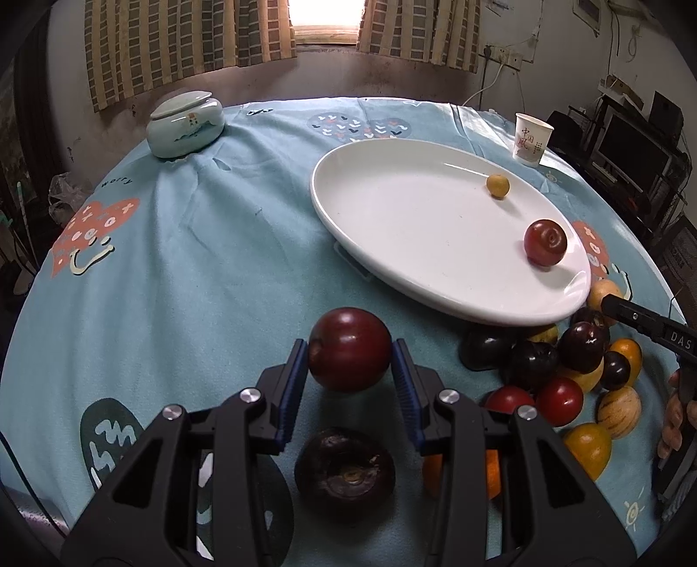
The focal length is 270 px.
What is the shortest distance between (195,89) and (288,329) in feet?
3.57

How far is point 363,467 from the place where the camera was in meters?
0.09

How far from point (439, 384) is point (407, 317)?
8.0 centimetres

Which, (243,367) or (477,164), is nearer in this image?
(243,367)

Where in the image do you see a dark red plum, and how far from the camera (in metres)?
[350, 349], 0.106 metres

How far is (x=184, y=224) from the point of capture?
0.21 m

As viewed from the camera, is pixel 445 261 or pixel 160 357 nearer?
pixel 160 357

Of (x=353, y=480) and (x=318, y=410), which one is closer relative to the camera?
(x=353, y=480)

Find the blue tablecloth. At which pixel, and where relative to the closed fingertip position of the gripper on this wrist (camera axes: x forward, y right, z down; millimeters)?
[196,262], offset (55, -118, -46)

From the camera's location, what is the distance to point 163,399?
0.381ft

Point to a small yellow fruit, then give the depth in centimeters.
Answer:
(498, 186), 25.1 centimeters

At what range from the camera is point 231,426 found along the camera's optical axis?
6.1cm

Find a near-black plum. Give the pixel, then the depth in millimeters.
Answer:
(345, 469), 92 millimeters

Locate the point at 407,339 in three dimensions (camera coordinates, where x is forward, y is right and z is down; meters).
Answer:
(0.155, 0.035, 0.038)

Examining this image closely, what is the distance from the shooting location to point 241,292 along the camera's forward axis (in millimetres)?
171

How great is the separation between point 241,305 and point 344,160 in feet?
0.54

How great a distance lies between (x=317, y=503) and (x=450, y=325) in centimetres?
12.9

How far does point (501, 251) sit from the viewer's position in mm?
203

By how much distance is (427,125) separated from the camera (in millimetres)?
397

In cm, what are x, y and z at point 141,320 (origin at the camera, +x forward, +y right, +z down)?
(14.7, -14.7, 3.2)

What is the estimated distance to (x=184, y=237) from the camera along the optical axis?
0.20 m
